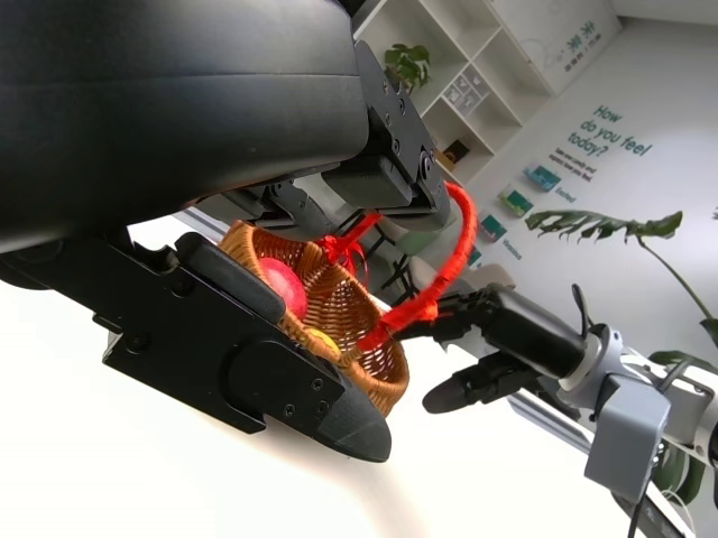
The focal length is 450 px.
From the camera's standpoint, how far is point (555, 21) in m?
3.296

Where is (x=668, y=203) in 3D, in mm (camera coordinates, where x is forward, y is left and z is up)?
(2525, -1736, 377)

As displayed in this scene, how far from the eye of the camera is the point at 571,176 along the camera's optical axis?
10.294 ft

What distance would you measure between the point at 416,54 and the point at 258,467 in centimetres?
370.0

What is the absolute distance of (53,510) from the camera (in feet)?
0.661

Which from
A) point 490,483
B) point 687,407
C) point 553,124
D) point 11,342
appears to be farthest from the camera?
point 553,124

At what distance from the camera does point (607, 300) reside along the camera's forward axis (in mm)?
2540

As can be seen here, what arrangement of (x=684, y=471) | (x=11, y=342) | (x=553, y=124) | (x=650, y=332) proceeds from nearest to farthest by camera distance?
1. (x=11, y=342)
2. (x=684, y=471)
3. (x=650, y=332)
4. (x=553, y=124)

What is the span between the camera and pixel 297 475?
0.317 m

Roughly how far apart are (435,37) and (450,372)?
3.427m

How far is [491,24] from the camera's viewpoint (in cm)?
329.6

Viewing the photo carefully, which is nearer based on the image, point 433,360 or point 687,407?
point 687,407

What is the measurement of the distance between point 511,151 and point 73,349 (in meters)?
3.873

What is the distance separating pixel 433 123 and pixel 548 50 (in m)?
1.029

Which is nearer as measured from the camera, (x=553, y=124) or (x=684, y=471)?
(x=684, y=471)

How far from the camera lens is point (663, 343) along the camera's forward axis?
2222mm

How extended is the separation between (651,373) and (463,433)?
10.73 inches

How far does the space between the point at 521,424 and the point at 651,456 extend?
0.530m

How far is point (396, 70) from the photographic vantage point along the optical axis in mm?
3480

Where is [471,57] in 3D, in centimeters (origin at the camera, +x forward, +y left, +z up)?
(336.7, -81.2, 161.4)

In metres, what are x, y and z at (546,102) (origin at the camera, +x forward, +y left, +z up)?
(3.648, -1.500, 1.378)

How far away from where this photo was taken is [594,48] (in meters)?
3.450

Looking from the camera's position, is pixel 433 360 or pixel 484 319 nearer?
pixel 484 319
